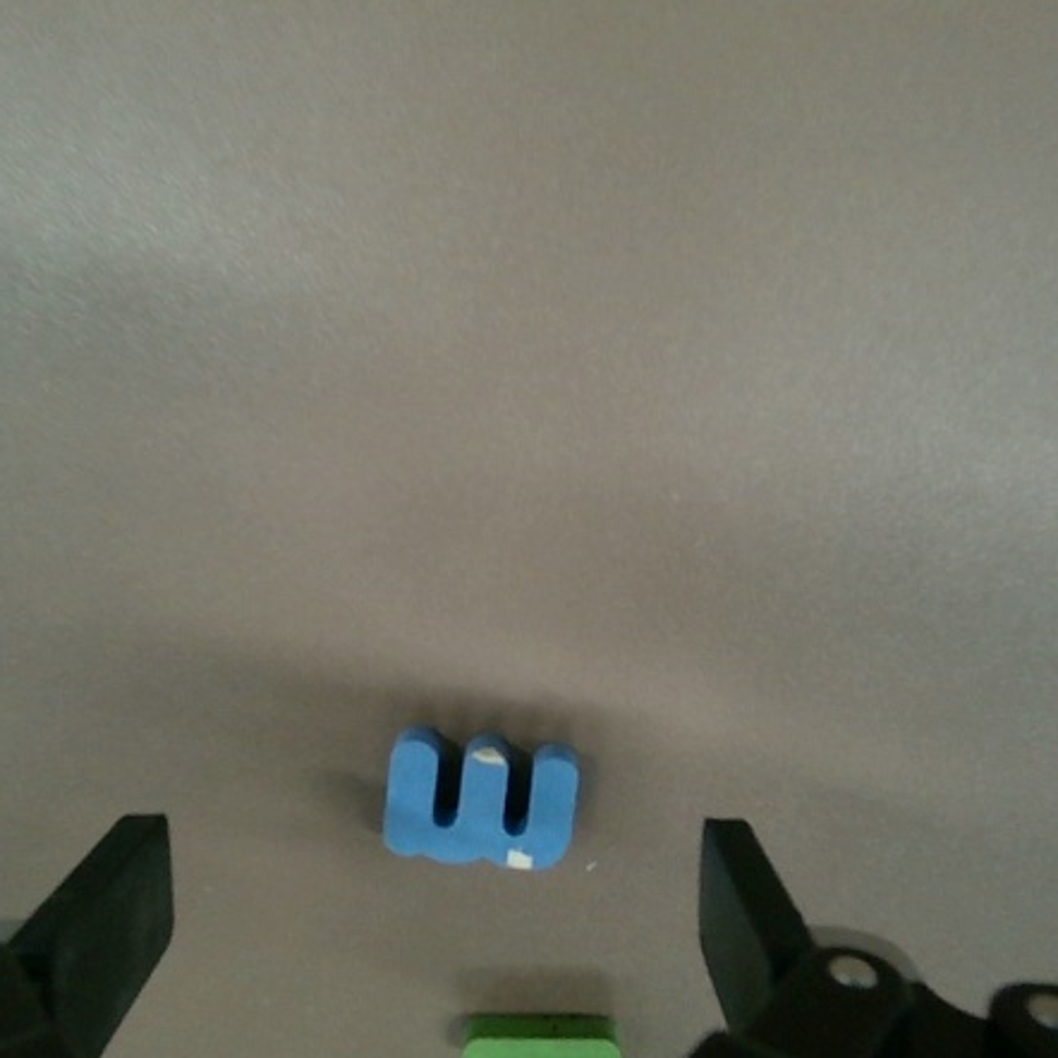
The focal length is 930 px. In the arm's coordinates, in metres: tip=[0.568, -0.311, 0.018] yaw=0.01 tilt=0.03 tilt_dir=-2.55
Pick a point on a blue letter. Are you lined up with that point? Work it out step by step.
Blue letter: pixel (479, 800)
Spot straight below the gripper: (442, 835)
Offset right in the picture ≈ 0.007 m
Offset up in the picture ≈ 0.007 m
Picture right, in the arm's axes = (cos(yaw), sin(yaw)) = (cos(0.01), sin(0.01)) = (1.000, 0.010)
Picture up, in the arm's axes = (-sin(yaw), cos(yaw)) = (-0.010, 1.000)
Move = offset right × picture right + offset up × picture up = 0.007 × (1.000, 0.010) + 0.007 × (-0.010, 1.000) = (0.007, 0.007) m
Goal = tip + move = (0.568, -0.311) + (0.007, 0.007) = (0.575, -0.304) m
Length of the move = √(0.007² + 0.007²) = 0.010 m
Lined up (within 0.02 m)? 0.010 < 0.02, so yes
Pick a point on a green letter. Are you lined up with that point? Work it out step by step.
Green letter: pixel (539, 1049)
Spot straight below the gripper: (442, 835)
Offset right in the picture ≈ 0.019 m
Offset up in the picture ≈ -0.046 m
Picture right, in the arm's axes = (cos(yaw), sin(yaw)) = (cos(0.01), sin(0.01)) = (1.000, 0.010)
Picture up, in the arm's axes = (-sin(yaw), cos(yaw)) = (-0.010, 1.000)
Move = offset right × picture right + offset up × picture up = 0.019 × (1.000, 0.010) + (-0.046) × (-0.010, 1.000) = (0.019, -0.046) m
Goal = tip + move = (0.568, -0.311) + (0.019, -0.046) = (0.587, -0.357) m
Length of the move = √(0.019² + (-0.046)²) = 0.050 m
Lined up (within 0.02 m)? 0.050 ≥ 0.02, so no
